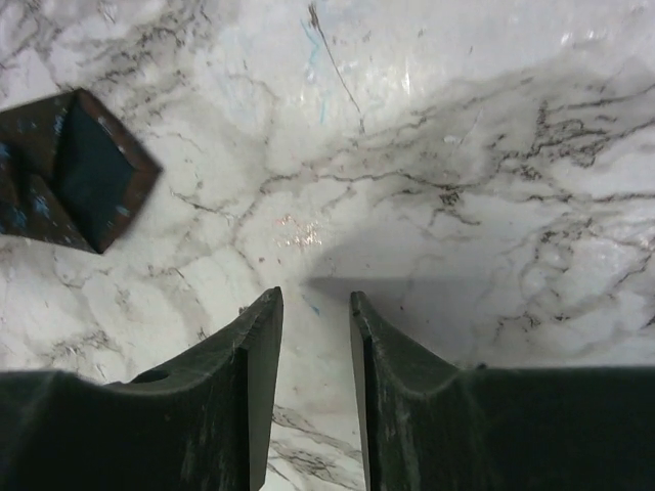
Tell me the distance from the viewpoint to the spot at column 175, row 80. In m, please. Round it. 0.16 meters, roughly.
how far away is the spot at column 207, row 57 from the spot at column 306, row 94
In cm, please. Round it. Approximately 5 centimeters.
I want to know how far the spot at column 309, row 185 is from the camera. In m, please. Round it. Its depth is about 0.15 meters.
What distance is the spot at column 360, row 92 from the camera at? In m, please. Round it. The spot at column 360, row 92 sits about 0.13 meters away.
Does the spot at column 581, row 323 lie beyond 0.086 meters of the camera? yes
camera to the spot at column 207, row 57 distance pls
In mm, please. 151 millimeters or so.
